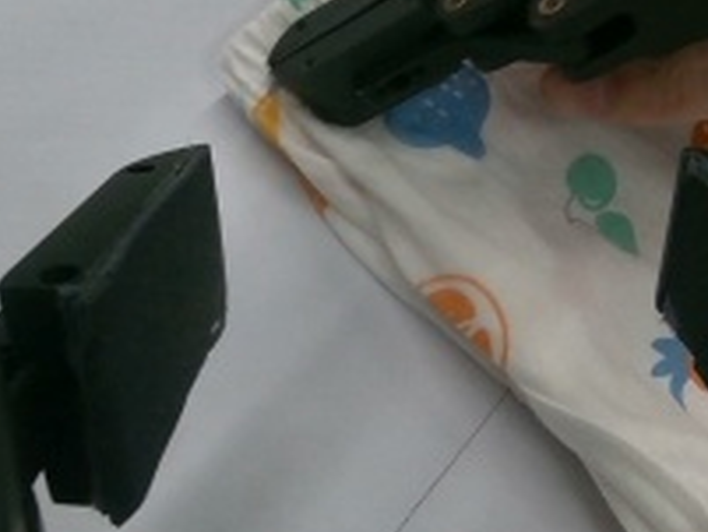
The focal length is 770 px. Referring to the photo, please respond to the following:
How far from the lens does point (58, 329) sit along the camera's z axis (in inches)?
2.95

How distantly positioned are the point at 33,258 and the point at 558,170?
5.98 inches

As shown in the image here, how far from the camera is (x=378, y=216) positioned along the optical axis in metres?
0.185

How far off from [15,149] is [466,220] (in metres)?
0.106

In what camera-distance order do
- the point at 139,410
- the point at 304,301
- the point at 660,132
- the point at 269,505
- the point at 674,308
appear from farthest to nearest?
1. the point at 660,132
2. the point at 304,301
3. the point at 269,505
4. the point at 674,308
5. the point at 139,410

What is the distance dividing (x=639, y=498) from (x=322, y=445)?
0.069 meters

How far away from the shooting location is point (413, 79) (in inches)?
6.90

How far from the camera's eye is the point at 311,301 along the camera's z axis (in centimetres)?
17.8

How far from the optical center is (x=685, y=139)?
214mm

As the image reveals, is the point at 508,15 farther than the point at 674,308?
Yes

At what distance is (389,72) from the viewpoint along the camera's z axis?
0.173 metres

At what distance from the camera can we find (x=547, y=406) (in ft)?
0.548

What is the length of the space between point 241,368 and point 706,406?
0.367 feet

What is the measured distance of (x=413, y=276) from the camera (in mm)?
180

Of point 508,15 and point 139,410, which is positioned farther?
point 508,15

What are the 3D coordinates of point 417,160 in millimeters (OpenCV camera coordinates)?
(16, -27, 192)

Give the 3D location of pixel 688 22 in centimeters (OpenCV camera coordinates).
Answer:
(6.3, -4.6, 14.0)

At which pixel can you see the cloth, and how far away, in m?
(558, 255), 0.189 m
